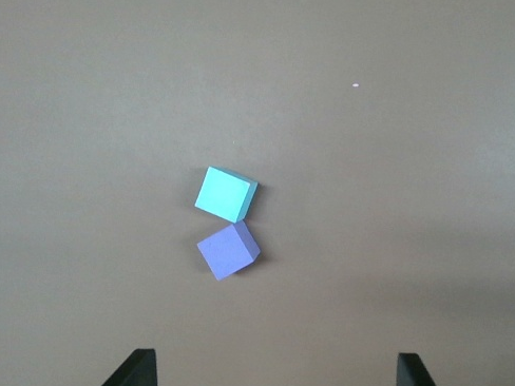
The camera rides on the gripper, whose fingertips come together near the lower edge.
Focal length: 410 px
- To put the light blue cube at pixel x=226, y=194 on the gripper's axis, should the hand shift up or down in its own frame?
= up
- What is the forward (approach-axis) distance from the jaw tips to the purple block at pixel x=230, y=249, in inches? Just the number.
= 15.7
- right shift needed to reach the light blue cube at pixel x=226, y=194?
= no
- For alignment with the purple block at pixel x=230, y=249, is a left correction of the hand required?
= yes
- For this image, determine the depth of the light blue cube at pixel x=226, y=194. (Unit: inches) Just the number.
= 22.0
